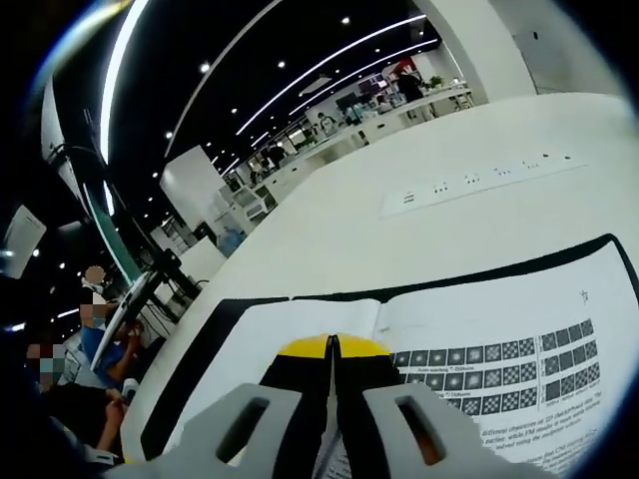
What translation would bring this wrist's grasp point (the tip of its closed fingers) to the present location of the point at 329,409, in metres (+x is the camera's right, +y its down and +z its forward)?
(-0.003, 0.034, -0.031)

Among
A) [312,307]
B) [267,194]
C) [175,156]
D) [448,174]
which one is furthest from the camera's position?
[175,156]

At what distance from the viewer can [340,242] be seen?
0.830 ft

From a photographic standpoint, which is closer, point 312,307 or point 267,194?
point 312,307

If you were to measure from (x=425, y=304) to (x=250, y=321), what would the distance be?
18.8 centimetres

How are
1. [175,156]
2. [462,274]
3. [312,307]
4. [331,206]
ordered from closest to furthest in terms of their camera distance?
1. [462,274]
2. [312,307]
3. [331,206]
4. [175,156]

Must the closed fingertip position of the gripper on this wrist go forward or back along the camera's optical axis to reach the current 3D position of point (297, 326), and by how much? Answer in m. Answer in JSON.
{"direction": "forward", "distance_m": 0.040}

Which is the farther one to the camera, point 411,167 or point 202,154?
point 202,154

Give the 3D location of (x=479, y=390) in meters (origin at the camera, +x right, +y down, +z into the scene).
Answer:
(0.065, 0.062, 0.055)

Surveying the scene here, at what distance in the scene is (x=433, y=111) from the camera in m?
3.33

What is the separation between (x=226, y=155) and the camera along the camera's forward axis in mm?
4886

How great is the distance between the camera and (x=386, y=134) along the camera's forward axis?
179.8cm

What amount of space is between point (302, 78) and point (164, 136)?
3.43 m

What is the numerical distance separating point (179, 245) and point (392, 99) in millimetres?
6025

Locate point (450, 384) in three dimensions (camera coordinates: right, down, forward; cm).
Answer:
(5.5, 6.3, 6.7)

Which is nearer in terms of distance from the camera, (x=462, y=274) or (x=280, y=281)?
(x=462, y=274)

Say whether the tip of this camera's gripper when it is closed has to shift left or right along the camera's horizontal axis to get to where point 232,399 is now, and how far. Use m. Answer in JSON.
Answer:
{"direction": "left", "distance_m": 0.034}

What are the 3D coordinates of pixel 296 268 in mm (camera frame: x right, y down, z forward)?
(-40, 30, 262)

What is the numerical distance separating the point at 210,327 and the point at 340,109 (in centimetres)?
592.1

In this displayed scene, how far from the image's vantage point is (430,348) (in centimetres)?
8.8

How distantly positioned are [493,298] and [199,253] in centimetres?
207.4

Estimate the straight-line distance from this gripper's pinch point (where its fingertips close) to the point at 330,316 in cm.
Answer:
2.8

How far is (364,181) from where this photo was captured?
0.40 m

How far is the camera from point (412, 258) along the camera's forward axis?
0.532 ft

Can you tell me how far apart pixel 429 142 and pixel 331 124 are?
5.81m

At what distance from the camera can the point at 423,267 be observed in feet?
0.48

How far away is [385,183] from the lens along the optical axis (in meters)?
0.33
